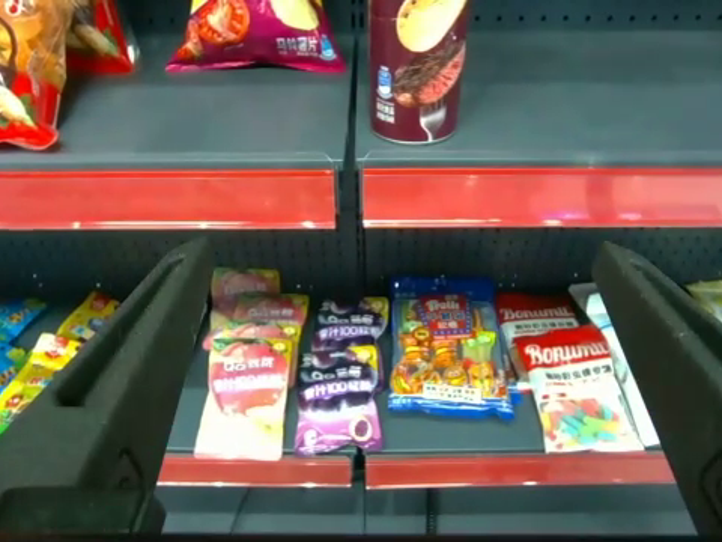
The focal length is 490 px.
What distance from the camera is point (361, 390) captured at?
2.165ft

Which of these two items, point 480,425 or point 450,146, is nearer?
point 450,146

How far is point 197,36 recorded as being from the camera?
1.498ft

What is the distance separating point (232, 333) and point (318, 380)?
149 millimetres

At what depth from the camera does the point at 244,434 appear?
62.3 cm

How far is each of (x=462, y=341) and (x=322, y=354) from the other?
0.203 metres

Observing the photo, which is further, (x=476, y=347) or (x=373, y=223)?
(x=476, y=347)

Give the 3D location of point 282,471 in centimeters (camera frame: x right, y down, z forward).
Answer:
(-9.8, 25.4, 61.3)

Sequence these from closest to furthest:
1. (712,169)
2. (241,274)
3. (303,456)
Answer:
(712,169), (303,456), (241,274)

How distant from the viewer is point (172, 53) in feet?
1.706

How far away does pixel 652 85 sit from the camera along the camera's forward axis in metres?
0.426

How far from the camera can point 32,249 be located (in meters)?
0.764

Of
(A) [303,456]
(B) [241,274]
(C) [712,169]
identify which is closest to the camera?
(C) [712,169]

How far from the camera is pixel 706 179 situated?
32.3cm

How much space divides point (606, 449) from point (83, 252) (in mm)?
801

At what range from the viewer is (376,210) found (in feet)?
1.105

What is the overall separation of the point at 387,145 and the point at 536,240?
0.488 meters

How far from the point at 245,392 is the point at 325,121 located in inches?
15.90

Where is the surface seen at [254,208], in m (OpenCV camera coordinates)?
(-0.072, -0.042, 0.338)

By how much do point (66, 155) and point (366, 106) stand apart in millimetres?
226

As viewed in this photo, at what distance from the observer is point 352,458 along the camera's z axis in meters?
0.608

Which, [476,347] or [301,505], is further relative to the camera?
[301,505]

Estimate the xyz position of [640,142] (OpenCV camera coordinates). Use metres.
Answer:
(0.195, -0.089, 0.336)
